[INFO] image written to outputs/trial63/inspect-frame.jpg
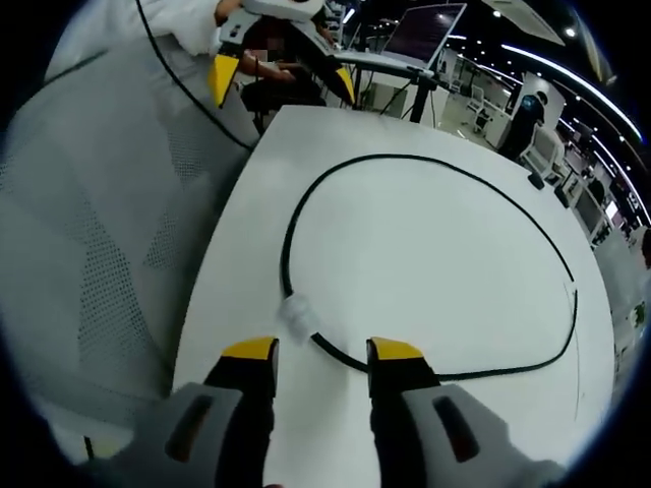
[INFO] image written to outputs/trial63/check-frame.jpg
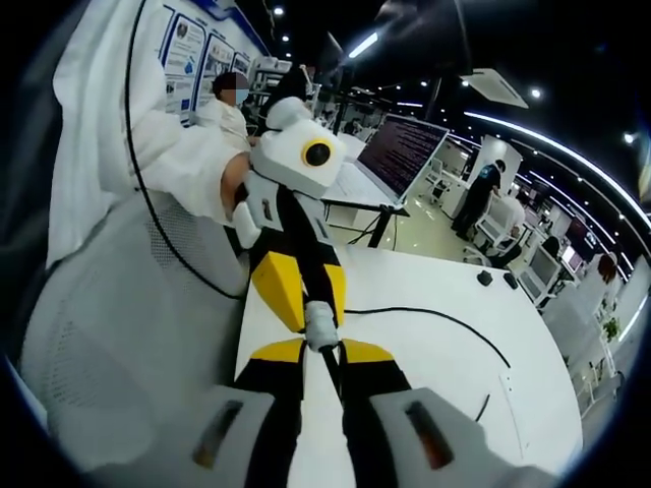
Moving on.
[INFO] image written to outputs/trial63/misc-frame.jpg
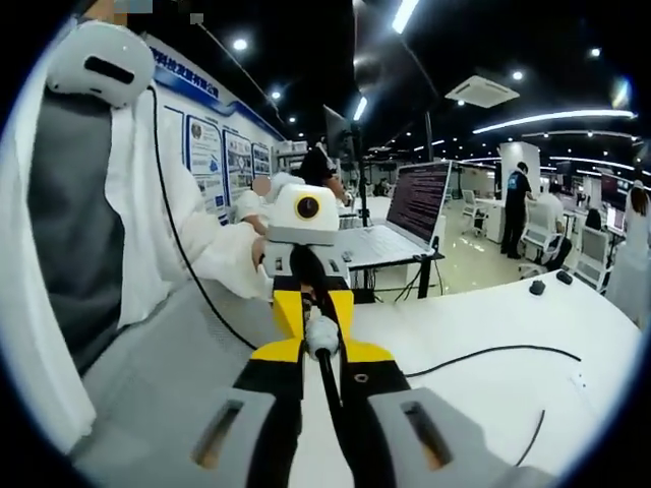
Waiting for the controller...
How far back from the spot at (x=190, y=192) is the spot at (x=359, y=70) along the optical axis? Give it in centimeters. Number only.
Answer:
34.1
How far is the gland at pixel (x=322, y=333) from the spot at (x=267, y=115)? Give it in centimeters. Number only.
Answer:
459.8
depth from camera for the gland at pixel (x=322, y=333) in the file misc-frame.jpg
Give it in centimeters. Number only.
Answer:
11.7
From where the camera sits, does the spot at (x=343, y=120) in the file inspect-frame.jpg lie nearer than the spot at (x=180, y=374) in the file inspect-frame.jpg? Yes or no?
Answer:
No
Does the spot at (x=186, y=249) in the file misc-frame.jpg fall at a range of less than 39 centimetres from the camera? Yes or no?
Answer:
Yes
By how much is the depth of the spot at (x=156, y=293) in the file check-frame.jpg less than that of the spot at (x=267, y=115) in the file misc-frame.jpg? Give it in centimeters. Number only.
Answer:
348.2
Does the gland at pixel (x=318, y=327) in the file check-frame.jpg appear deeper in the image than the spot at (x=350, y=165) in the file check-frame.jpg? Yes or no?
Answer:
No
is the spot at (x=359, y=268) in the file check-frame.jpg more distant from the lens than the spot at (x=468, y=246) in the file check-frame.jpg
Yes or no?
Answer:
No
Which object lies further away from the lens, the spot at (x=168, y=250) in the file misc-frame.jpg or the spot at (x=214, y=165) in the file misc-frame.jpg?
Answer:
spot at (x=214, y=165) in the file misc-frame.jpg
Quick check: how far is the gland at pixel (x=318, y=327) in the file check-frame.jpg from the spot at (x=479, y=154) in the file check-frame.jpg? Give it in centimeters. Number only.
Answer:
674.4
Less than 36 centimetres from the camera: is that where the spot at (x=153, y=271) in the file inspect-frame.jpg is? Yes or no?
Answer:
Yes
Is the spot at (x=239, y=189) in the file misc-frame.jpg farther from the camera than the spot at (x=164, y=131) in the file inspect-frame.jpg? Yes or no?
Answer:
Yes
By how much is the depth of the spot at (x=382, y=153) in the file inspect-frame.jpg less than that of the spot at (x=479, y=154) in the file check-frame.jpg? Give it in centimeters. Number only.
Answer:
419.7
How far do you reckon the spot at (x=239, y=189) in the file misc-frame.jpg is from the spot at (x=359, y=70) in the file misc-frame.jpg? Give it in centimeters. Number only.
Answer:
247.5
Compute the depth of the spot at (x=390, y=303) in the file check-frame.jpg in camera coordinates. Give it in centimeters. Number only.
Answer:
45.3
